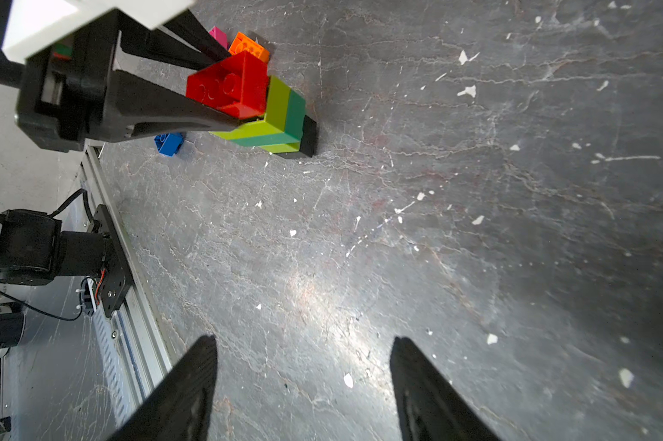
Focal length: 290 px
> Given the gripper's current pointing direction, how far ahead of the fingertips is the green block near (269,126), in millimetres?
129 millimetres
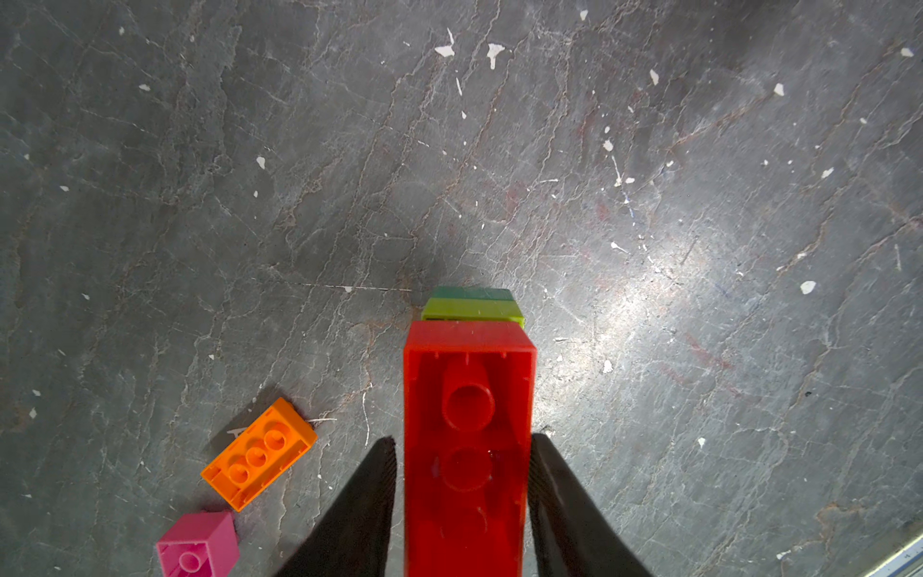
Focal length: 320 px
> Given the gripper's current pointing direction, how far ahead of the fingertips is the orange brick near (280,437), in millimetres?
68 millimetres
